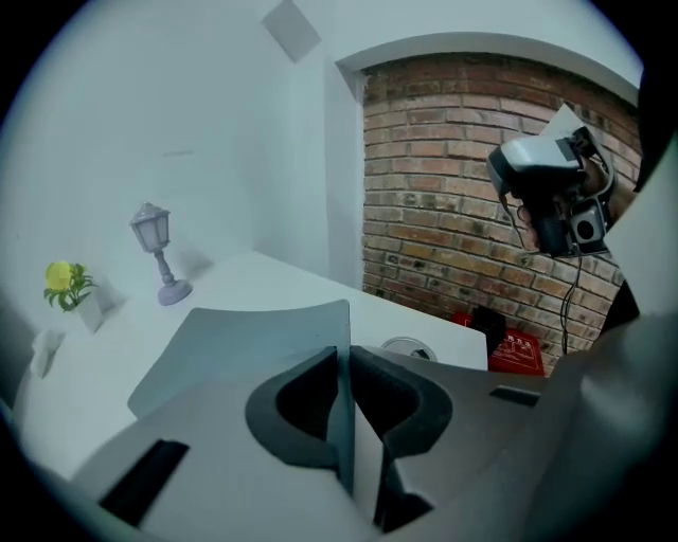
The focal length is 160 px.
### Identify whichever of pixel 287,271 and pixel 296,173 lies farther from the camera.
Pixel 296,173

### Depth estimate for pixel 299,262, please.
Around 23.9 inches

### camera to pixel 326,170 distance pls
Around 17.0 inches

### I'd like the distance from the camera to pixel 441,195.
Around 16.8 inches

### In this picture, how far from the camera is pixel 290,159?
Around 18.4 inches

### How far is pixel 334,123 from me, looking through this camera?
Around 15.5 inches

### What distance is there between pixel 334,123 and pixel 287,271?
Around 18.6 inches

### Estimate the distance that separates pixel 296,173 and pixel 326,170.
Around 4.8 inches

